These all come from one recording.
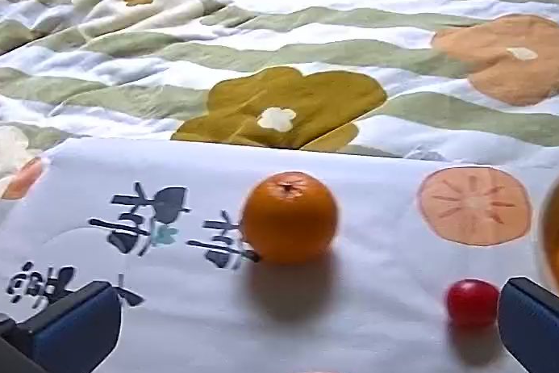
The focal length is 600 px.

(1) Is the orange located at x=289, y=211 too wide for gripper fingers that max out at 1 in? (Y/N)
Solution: Y
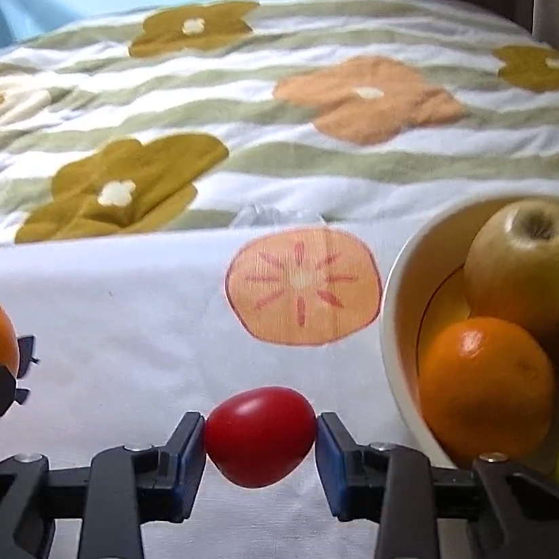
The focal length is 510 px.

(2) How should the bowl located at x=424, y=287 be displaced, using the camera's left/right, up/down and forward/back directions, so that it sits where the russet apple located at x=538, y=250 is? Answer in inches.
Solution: right 1.4, up 0.6, back 1.9
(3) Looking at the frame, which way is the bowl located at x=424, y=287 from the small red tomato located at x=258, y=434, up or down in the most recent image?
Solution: up
